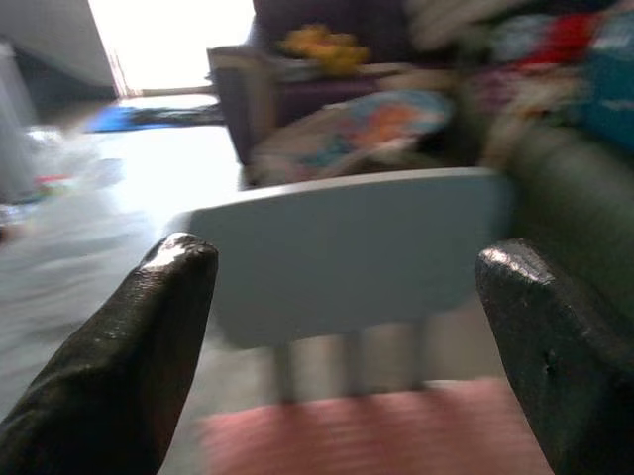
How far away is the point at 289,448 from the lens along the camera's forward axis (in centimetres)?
45.4

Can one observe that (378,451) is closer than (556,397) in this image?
No

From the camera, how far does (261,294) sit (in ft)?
1.41

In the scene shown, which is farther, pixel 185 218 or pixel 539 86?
pixel 539 86

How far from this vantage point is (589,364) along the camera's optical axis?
6.2cm

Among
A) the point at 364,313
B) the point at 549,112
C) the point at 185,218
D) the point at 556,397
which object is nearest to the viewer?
the point at 556,397

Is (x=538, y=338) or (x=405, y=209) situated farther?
(x=405, y=209)

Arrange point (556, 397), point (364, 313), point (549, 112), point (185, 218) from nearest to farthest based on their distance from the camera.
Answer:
point (556, 397) < point (185, 218) < point (364, 313) < point (549, 112)

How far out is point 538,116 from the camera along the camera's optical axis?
1.06 metres

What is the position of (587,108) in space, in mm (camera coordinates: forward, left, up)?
(934, -611, 297)

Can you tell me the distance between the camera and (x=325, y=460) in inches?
17.46

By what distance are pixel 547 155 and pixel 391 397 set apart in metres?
0.76

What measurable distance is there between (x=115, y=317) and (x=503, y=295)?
7.9 centimetres

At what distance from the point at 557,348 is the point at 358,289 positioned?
0.39m

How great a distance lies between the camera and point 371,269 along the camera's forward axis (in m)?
0.45

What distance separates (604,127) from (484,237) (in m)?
0.66

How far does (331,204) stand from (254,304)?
13.4 cm

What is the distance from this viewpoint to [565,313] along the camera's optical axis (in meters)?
0.07

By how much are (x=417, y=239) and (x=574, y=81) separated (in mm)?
861

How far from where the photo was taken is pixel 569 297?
0.07m

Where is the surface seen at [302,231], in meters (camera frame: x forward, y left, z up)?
(0.414, 0.020, 0.006)

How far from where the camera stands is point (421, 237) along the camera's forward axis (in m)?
0.45

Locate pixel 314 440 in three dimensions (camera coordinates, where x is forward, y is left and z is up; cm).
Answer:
(46.1, 0.9, -23.1)
